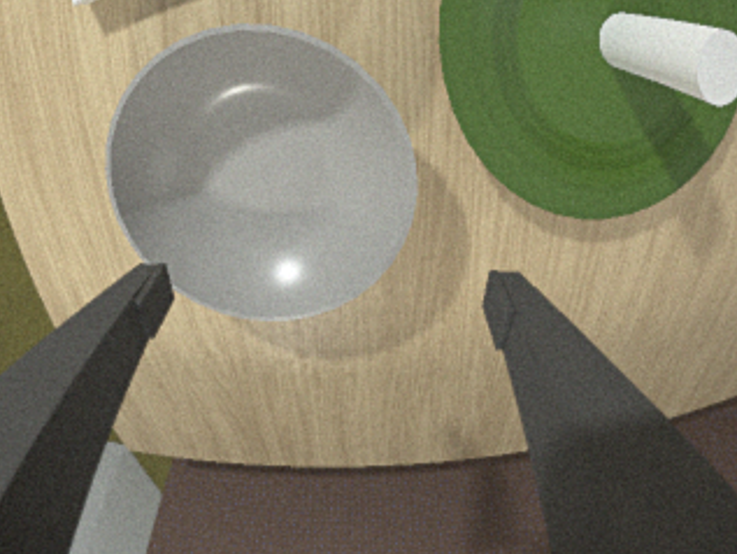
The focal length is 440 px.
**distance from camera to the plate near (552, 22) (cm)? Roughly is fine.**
Roughly 19 centimeters.

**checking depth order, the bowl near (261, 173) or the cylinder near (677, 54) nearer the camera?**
The cylinder.

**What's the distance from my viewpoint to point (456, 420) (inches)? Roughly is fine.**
Close to 15 inches.

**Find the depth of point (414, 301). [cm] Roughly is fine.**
29 centimeters, roughly.

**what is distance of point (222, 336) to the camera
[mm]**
The depth is 310 millimeters.

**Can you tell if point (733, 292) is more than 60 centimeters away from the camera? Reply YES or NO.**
NO.

